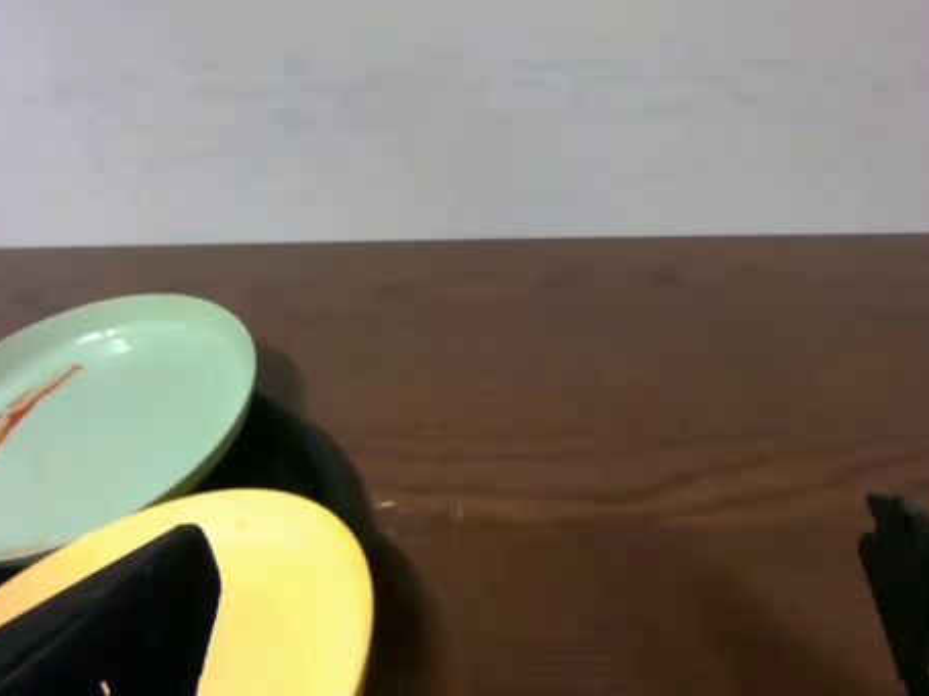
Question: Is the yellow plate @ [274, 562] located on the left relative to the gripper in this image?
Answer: Yep

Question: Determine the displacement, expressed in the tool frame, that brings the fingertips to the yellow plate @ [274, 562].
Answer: 101 millimeters to the left, 126 millimeters down and 129 millimeters forward

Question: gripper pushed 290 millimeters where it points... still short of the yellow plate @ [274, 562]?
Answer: Nope

